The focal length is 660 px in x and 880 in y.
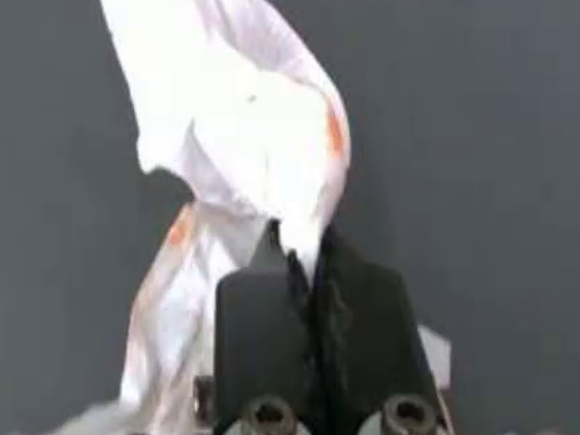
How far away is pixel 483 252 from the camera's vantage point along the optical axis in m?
0.128

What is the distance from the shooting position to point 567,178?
13.5cm

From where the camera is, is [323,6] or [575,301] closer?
[575,301]

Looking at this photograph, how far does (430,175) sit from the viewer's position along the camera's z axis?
13.5 cm

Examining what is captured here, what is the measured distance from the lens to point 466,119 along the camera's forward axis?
141 millimetres

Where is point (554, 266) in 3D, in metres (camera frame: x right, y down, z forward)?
(0.049, 0.007, 0.126)

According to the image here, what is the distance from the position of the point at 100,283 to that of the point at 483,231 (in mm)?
73

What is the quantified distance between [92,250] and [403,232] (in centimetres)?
6.0

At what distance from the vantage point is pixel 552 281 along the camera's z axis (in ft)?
0.408

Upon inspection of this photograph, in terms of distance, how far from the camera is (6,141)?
134 millimetres

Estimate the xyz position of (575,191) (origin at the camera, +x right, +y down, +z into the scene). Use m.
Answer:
(0.055, -0.004, 0.134)

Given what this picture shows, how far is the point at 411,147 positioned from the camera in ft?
0.453

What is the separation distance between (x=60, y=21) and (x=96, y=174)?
3.6cm

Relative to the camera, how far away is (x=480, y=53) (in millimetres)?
150

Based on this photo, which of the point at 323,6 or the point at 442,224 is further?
the point at 323,6

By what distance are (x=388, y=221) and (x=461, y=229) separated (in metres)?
0.014

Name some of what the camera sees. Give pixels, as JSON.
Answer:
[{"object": "crumpled white tissue", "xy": [224, 107]}]
